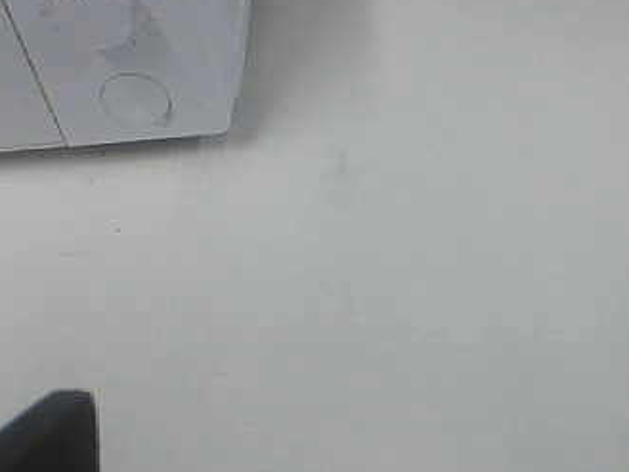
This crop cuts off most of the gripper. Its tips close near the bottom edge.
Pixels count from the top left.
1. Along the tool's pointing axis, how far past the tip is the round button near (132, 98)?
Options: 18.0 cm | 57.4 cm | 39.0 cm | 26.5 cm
39.0 cm
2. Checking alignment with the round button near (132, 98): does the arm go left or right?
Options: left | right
left
